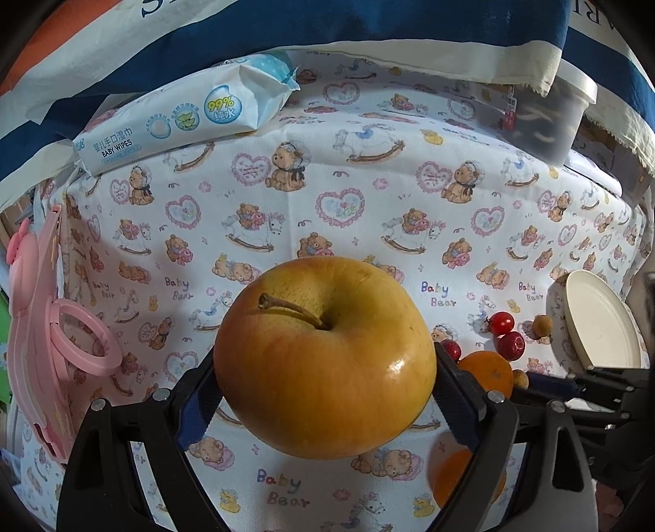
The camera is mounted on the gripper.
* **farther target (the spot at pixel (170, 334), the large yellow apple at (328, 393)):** The spot at pixel (170, 334)
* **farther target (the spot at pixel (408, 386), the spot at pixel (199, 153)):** The spot at pixel (199, 153)
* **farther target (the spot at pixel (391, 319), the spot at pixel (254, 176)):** The spot at pixel (254, 176)
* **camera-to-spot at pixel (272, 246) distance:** 207 mm
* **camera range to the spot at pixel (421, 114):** 197 mm
